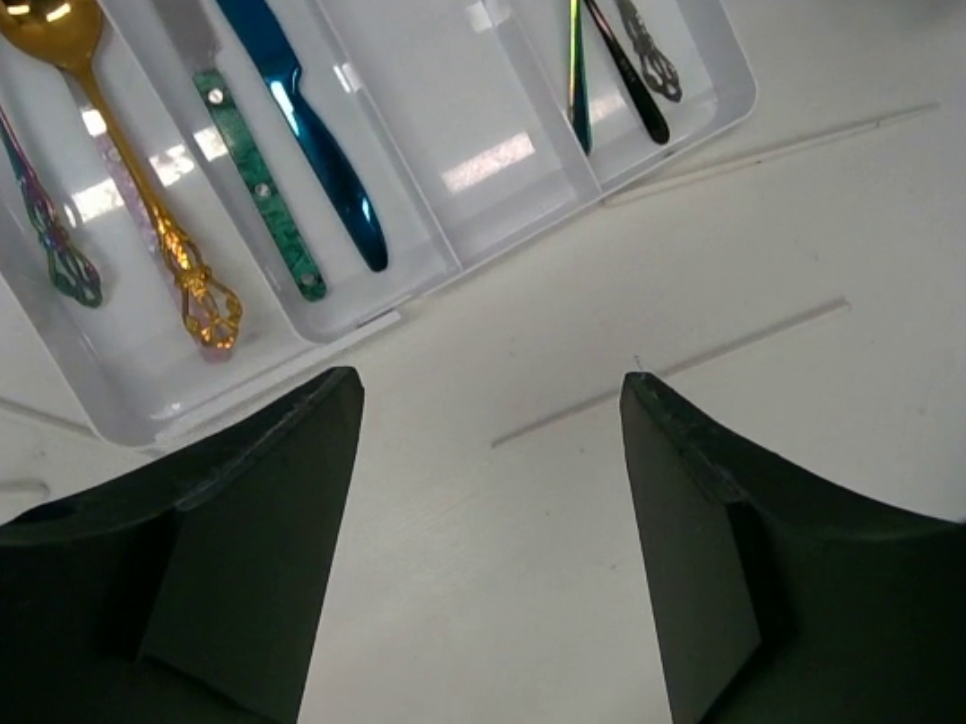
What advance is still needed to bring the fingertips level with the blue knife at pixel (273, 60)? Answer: 21.3cm forward.
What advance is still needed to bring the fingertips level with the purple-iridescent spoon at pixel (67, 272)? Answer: 12.4cm forward.
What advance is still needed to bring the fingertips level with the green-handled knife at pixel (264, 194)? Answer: 16.5cm forward.
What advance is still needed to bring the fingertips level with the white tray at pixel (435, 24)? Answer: 24.7cm forward.
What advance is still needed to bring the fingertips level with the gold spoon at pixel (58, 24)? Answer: 19.0cm forward.
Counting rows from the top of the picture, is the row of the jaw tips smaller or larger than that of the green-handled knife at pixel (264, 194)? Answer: Larger.
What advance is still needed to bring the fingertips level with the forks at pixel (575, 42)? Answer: 25.2cm forward.
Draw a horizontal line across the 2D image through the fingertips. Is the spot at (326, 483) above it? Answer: No.
